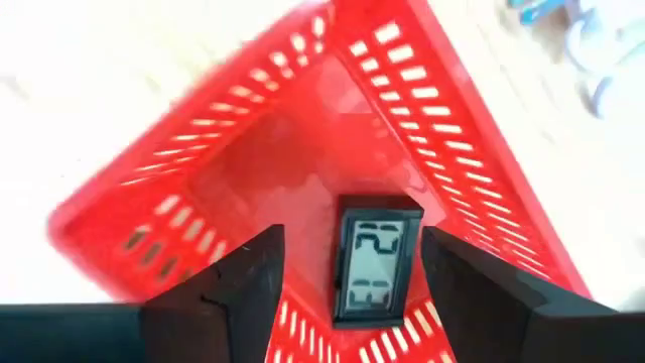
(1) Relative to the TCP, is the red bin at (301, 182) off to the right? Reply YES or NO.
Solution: NO
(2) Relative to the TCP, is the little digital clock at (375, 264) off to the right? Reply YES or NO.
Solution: YES
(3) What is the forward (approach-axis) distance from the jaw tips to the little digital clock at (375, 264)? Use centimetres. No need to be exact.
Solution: 3 centimetres
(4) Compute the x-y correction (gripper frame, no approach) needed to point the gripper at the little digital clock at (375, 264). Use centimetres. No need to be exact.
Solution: right: 1 centimetre, then down: 3 centimetres
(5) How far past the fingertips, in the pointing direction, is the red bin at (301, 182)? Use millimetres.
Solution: 42 millimetres
